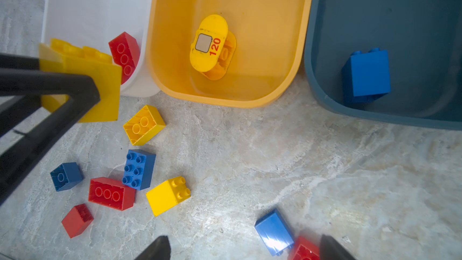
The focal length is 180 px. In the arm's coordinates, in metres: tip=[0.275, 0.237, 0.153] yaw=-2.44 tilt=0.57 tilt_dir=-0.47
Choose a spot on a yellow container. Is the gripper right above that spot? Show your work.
Yellow container: pixel (264, 10)
Where the gripper would land: (270, 190)
Offset right in the image ≈ -0.003 m
Offset up in the image ≈ 0.215 m
Image right, in the arm's axes = (cos(yaw), sin(yaw)) = (cos(-2.44), sin(-2.44)) = (-0.764, -0.645)
Image up, in the arm's axes = (-sin(yaw), cos(yaw)) = (0.645, -0.764)
Move = offset right * image right + offset up * image up = -0.003 * (-0.764, -0.645) + 0.215 * (0.645, -0.764) = (0.141, -0.162) m
Goal = tip + move = (0.275, 0.237) + (0.141, -0.162) = (0.416, 0.075) m
Distance to move = sqrt(0.141^2 + (-0.162)^2) = 0.215 m
Lined up (within 0.02 m)? 0.215 >= 0.02, so no
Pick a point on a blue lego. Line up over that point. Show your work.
Blue lego: pixel (364, 72)
Where the gripper would land: (270, 190)
Offset right in the image ≈ 0.097 m
Offset up in the image ≈ 0.117 m
Image right, in the arm's axes = (cos(yaw), sin(yaw)) = (cos(-2.44), sin(-2.44)) = (-0.764, -0.645)
Image up, in the arm's axes = (-sin(yaw), cos(yaw)) = (0.645, -0.764)
Move = offset right * image right + offset up * image up = 0.097 * (-0.764, -0.645) + 0.117 * (0.645, -0.764) = (0.001, -0.152) m
Goal = tip + move = (0.275, 0.237) + (0.001, -0.152) = (0.276, 0.085) m
Distance to move = sqrt(0.001^2 + (-0.152)^2) = 0.152 m
Lined up before the move (within 0.02 m)? 0.152 >= 0.02, so no
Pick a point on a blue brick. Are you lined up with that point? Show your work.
Blue brick: pixel (138, 167)
Where the gripper would land: (270, 190)
Offset right in the image ≈ -0.181 m
Offset up in the image ≈ 0.027 m
Image right, in the arm's axes = (cos(yaw), sin(yaw)) = (cos(-2.44), sin(-2.44)) = (-0.764, -0.645)
Image up, in the arm's axes = (-sin(yaw), cos(yaw)) = (0.645, -0.764)
Move = offset right * image right + offset up * image up = -0.181 * (-0.764, -0.645) + 0.027 * (0.645, -0.764) = (0.156, 0.096) m
Goal = tip + move = (0.275, 0.237) + (0.156, 0.096) = (0.431, 0.333) m
Distance to move = sqrt(0.156^2 + 0.096^2) = 0.183 m
Lined up (within 0.02 m)? 0.183 >= 0.02, so no
